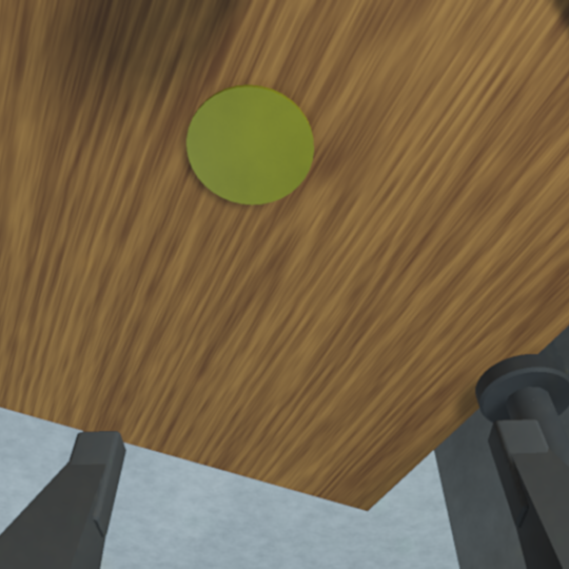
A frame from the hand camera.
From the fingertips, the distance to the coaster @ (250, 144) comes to 32.5 centimeters.
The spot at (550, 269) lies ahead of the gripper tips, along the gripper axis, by 30.9 centimeters.
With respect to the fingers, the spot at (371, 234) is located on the right.
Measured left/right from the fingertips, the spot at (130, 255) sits 13.0 centimeters left.
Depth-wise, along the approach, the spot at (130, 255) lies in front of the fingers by 31.7 centimeters.
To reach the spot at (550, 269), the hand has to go right.
